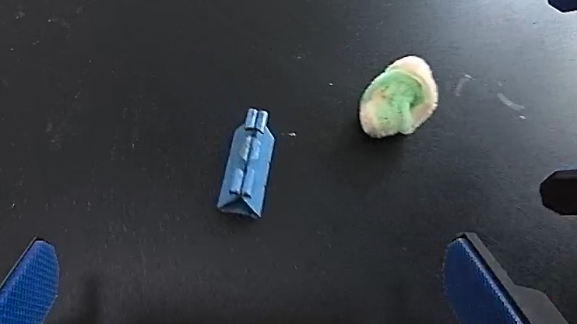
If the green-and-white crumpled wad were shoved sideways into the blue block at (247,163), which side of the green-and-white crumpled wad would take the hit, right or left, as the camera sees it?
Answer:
left
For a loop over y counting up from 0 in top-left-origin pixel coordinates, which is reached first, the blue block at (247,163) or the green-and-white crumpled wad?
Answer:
the green-and-white crumpled wad
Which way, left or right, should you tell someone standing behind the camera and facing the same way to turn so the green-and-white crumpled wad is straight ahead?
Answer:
right
